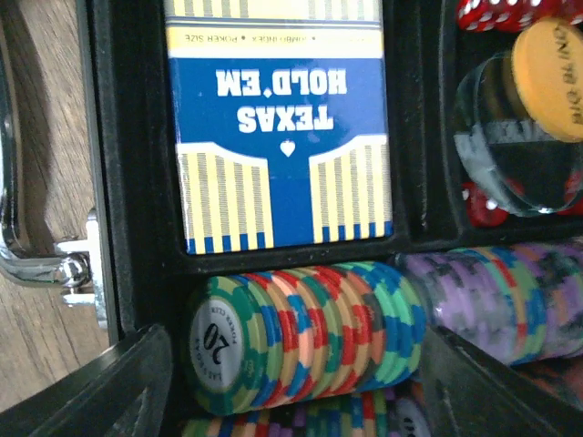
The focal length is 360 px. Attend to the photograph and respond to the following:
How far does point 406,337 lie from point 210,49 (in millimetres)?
101

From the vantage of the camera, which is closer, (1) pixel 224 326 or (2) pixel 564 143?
(1) pixel 224 326

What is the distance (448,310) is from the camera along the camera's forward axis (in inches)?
4.00

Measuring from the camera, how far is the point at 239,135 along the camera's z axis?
0.345 feet

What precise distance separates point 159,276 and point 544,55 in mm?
154

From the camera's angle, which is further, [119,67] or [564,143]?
[564,143]

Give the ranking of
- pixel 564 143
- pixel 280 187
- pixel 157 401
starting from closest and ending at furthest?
1. pixel 157 401
2. pixel 280 187
3. pixel 564 143

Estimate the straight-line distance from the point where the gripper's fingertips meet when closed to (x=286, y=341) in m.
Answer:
0.004

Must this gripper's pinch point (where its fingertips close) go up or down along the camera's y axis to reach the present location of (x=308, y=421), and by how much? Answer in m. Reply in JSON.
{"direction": "down", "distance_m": 0.029}

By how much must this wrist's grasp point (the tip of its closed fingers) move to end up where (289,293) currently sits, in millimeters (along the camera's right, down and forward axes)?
(-2, -12, 9)

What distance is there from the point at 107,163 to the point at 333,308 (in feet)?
0.239

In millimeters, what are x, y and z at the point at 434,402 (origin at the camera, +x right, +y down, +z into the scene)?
(34, 43, 82)

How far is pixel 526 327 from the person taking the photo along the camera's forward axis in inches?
4.13

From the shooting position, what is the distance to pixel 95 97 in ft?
0.285

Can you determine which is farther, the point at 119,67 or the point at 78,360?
the point at 78,360

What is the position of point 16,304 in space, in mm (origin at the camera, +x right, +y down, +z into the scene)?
(-91, 29, 118)

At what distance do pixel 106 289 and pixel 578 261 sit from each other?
0.144 m

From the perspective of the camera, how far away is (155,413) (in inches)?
3.23

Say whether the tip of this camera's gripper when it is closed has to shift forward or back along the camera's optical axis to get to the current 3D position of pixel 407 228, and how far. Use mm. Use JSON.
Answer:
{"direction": "forward", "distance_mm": 25}

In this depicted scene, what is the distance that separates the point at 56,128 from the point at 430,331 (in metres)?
0.129

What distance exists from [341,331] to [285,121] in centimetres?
6.4

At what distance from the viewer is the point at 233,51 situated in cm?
10.3

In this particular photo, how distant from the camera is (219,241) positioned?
0.106 metres

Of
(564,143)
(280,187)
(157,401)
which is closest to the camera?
(157,401)

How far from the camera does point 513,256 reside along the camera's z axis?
0.115 metres

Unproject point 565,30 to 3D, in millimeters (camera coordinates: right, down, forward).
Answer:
(106, -72, 135)

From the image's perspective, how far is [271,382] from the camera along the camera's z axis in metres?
0.095
